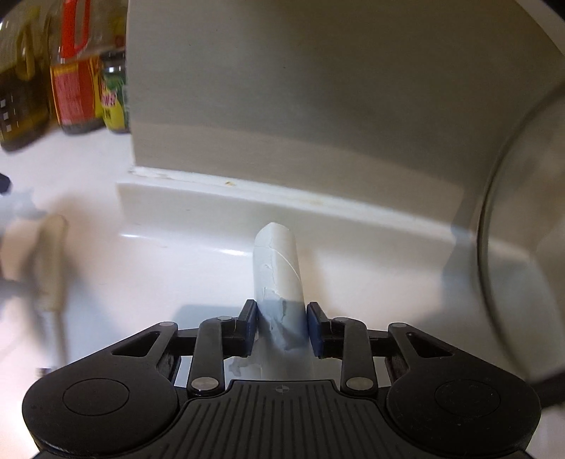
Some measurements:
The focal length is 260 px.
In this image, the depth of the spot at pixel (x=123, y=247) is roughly 19.4 centimeters.
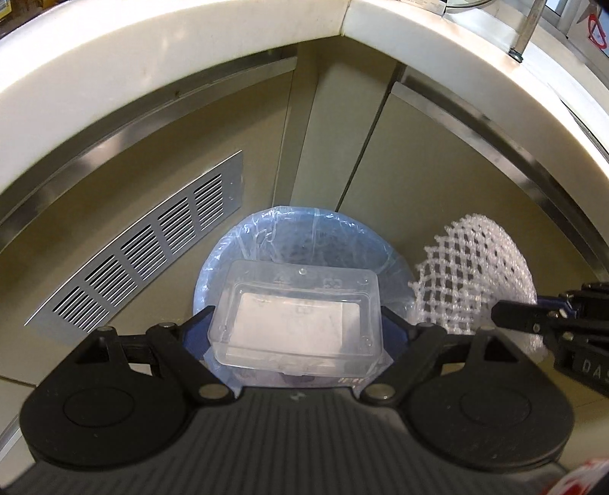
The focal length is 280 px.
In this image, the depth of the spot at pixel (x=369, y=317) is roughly 12.9 centimeters.
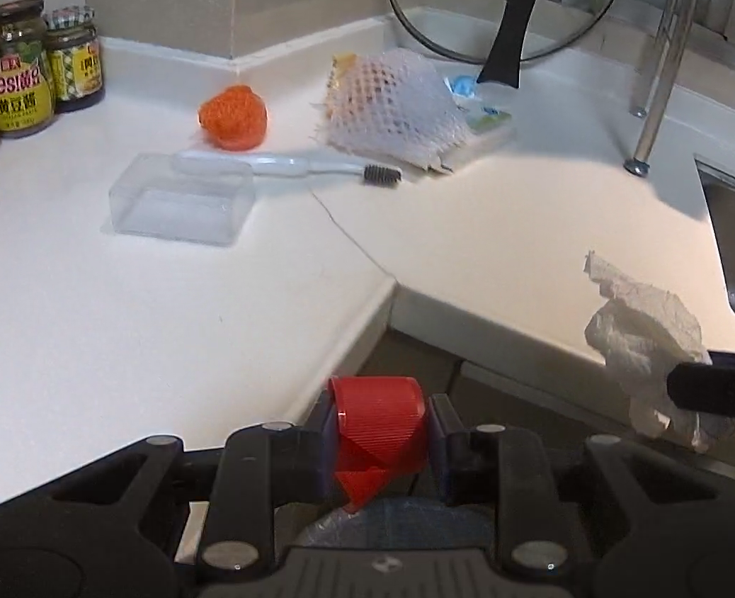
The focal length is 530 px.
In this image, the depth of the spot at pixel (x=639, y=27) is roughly 63.3 centimeters.
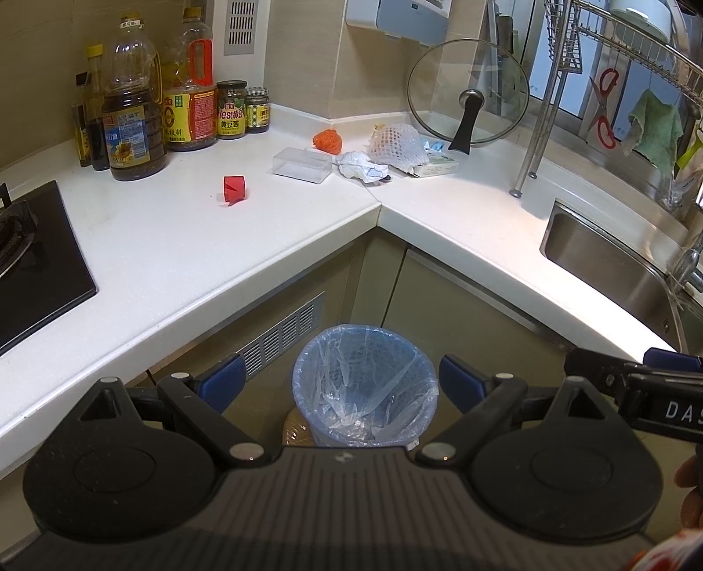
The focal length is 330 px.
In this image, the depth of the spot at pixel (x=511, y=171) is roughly 73.5 centimeters.
